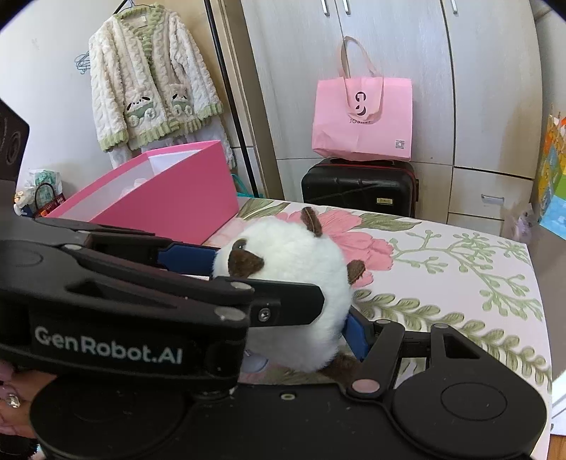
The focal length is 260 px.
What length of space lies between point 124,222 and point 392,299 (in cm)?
25.9

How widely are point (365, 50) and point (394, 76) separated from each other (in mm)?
125

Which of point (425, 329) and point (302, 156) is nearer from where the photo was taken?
point (425, 329)

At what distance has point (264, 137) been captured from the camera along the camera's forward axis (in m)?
1.202

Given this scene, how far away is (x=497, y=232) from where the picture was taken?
792 mm

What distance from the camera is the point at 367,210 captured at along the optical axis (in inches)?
29.51

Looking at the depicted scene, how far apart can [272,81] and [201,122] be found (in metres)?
0.384

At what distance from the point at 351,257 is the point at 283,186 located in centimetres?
91.6

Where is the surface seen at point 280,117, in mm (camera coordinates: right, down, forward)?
(-26, -520, 927)

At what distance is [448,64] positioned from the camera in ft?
1.797

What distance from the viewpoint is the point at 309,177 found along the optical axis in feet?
2.678

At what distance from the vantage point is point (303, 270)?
4.45 inches

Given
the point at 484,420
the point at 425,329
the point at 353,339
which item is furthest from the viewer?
the point at 425,329

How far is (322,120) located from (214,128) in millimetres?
617

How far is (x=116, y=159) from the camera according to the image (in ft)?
2.808

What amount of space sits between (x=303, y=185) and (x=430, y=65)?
595 millimetres

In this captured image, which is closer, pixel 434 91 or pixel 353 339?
pixel 353 339

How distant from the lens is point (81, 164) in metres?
1.120

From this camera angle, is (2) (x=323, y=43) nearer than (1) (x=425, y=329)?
No

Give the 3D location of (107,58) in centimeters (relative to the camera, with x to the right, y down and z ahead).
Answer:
(-67.9, -73.0, 61.5)

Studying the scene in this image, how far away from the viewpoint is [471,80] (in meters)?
0.540

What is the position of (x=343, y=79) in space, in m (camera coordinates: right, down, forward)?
(0.178, -0.547, 0.695)

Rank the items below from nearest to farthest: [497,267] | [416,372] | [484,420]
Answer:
[484,420], [416,372], [497,267]
